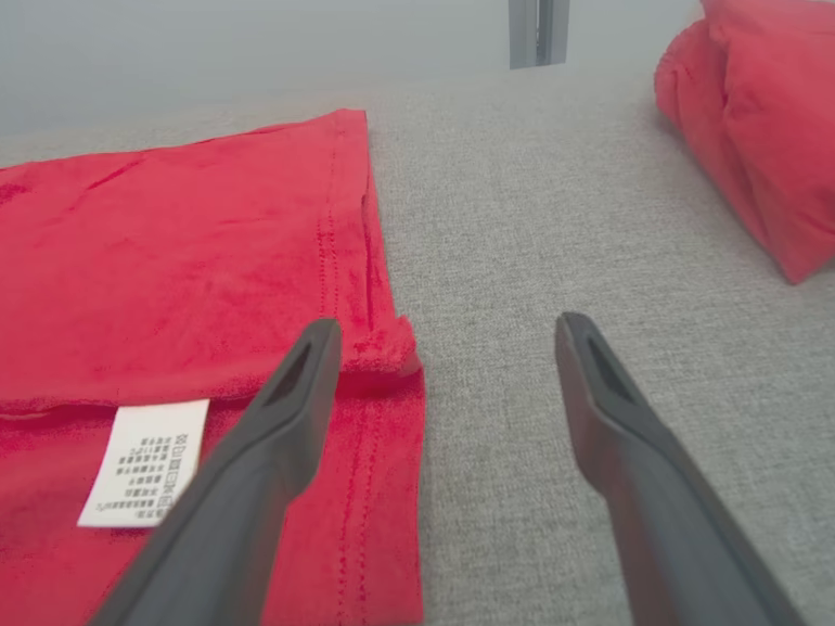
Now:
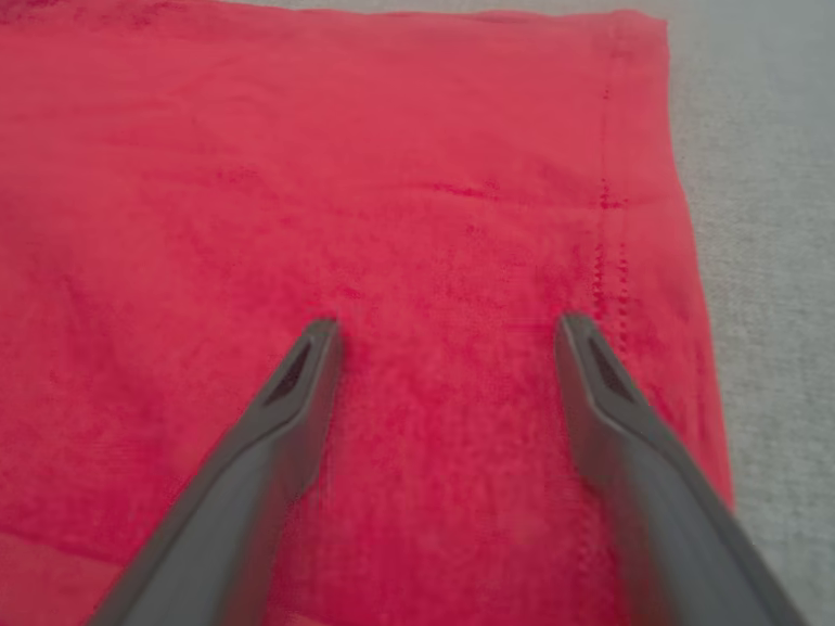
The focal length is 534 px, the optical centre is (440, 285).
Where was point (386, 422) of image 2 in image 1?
hidden
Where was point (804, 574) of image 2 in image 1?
[510, 544]
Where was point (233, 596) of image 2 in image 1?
on the gripper
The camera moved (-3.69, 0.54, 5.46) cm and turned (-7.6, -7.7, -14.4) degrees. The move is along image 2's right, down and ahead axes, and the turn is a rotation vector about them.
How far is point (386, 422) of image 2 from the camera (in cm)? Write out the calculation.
In image 1: hidden, so can't triangulate
Depth by eye ≈ 9.8 cm
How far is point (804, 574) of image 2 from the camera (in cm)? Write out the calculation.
In image 1: (510, 544)
Lens distortion: small
Without the rotation = (510, 544) rotated by (7.6, 7.7, 14.4) degrees = (522, 483)
Disparity in x = 522 − 804 = -282 px
Pixels from centre = 522 − 440 = 82 px
Depth = (focal length × move right − pixels from centre × move ahead) ÷ disparity = (534 × (-3.69) − 82 × 5.46) ÷ (-282) = (-1970.46 − 447.72) ÷ (-282) = -2418.18 ÷ (-282) = 8.6 cm
